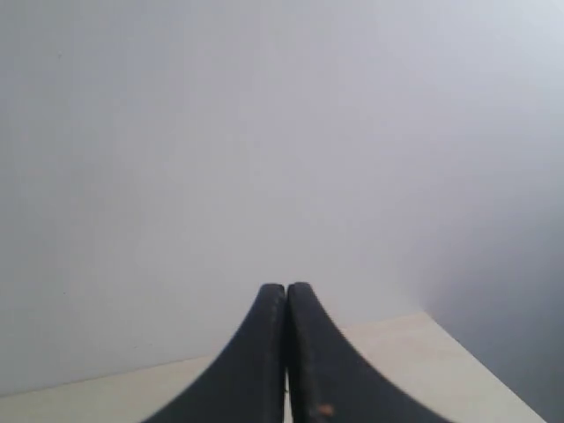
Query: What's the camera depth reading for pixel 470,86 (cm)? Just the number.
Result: 76.9
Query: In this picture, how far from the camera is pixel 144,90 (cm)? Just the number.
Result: 67.7
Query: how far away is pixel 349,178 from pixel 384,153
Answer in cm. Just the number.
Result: 7.6
